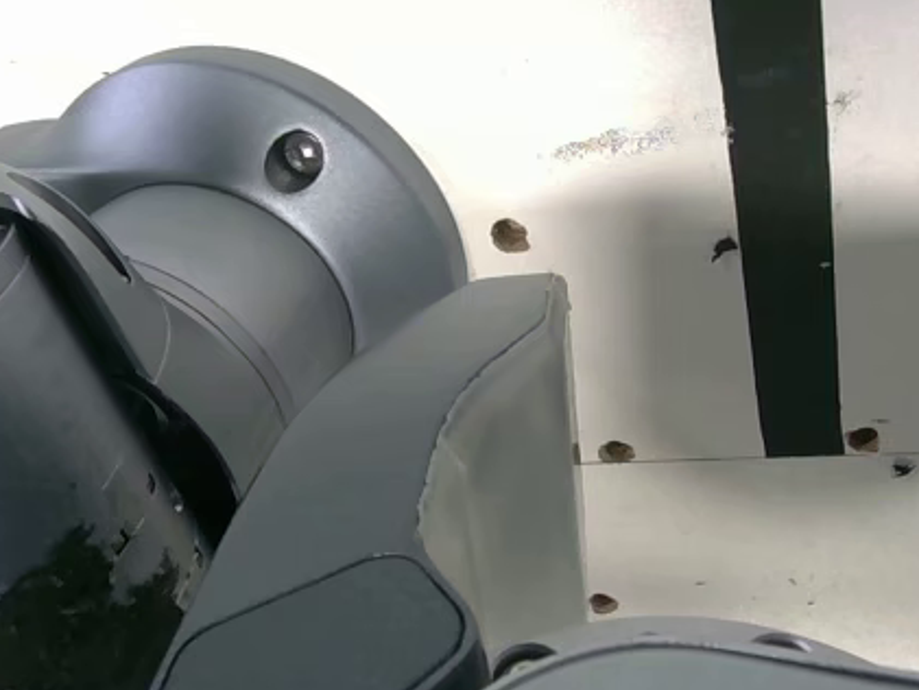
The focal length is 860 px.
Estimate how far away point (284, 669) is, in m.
0.067
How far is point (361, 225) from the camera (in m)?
0.187
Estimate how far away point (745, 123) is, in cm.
17.4
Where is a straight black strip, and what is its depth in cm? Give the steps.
Position in the image: (776, 162)
Opposite edges: (729, 148), (827, 142)
Size in the image = sqrt((827 - 729)**2 + (148 - 142)**2) = 98 px
Real size ~ 2.0 cm
Distance from the camera = focal length * real size / size in the image = 860 * 2.0 / 98 = 17.6 cm
